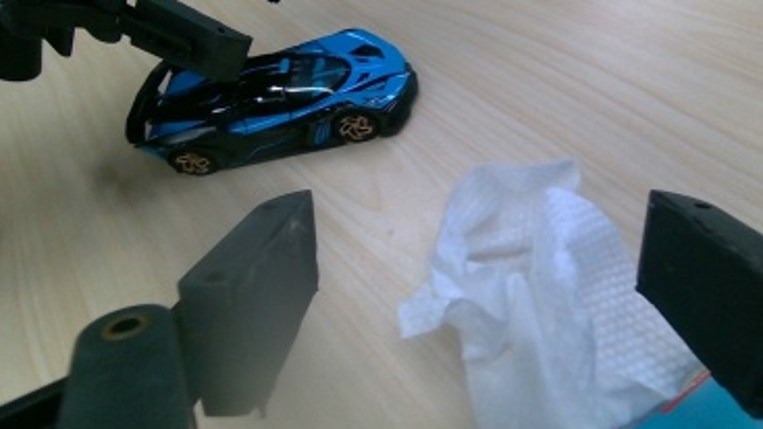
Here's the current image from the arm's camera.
Input: In a left-to-right scan of the image, is the white tissue met after or before the midpoint?
Output: After.
Input: Suppose the lens faces north horizontally: is the white tissue more to the east or west of the image centre?
Output: East.
Input: If this scene were split into depth-ordered layers for compositing, would the layer for the white tissue sit above the layer for the car?
Output: Yes.
